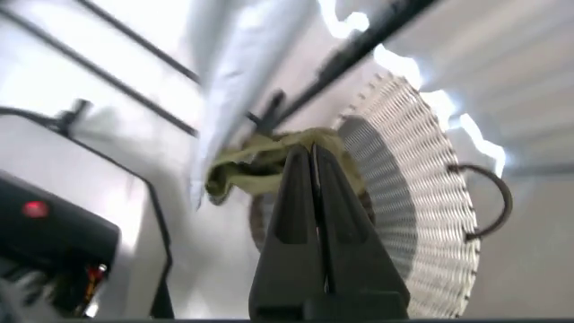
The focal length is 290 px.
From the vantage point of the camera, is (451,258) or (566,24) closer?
(451,258)

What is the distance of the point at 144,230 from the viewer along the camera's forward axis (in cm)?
50.8

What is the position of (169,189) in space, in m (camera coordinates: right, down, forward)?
(-0.320, 0.078, 0.796)

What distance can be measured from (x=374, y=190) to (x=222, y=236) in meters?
0.446

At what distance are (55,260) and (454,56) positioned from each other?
1251 mm

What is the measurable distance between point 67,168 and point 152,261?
21.8 cm

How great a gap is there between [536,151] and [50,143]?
1575 mm

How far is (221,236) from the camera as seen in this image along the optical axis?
2.715 ft

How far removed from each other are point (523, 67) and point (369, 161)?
652 millimetres

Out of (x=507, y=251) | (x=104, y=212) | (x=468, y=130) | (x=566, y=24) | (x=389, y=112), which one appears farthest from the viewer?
(x=468, y=130)

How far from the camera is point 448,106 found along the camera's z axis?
4.002ft

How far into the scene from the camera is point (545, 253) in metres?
0.904

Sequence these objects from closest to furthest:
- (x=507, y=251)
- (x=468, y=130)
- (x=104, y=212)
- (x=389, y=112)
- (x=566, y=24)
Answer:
(x=104, y=212) → (x=389, y=112) → (x=566, y=24) → (x=507, y=251) → (x=468, y=130)

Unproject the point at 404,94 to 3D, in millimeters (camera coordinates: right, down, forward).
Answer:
(240, -136, 584)

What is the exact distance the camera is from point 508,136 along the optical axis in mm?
1187

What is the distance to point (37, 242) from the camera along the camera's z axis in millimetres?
469

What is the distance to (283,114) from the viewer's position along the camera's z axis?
0.613 metres

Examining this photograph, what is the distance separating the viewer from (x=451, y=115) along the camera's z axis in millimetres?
1251

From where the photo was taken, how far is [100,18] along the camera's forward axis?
2.570 ft

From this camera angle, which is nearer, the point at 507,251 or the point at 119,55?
the point at 119,55

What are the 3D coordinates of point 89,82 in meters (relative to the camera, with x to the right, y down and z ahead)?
(-0.518, -0.210, 0.751)

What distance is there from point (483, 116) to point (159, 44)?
1.236 metres

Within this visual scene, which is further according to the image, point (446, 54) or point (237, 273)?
point (446, 54)
